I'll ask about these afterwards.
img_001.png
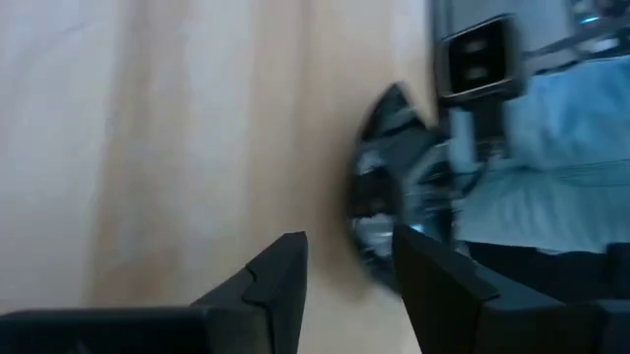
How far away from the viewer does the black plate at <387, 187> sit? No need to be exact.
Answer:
5 in
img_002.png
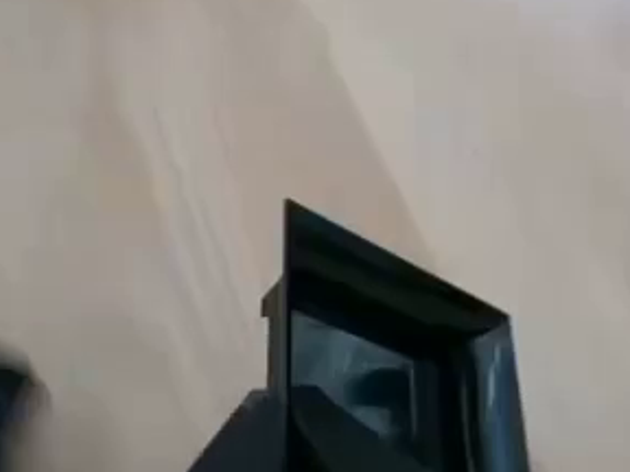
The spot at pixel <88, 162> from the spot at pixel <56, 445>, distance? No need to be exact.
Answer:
4 in
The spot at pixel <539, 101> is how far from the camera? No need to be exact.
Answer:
10 in
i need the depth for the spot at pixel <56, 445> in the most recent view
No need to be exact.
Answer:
6 in
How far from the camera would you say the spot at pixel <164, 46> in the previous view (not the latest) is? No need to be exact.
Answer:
4 in
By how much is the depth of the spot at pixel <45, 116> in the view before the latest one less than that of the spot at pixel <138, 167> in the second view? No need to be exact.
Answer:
5 in
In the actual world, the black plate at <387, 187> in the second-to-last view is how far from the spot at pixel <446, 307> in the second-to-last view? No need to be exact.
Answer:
3 in
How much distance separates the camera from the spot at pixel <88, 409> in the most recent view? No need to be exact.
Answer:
6 in
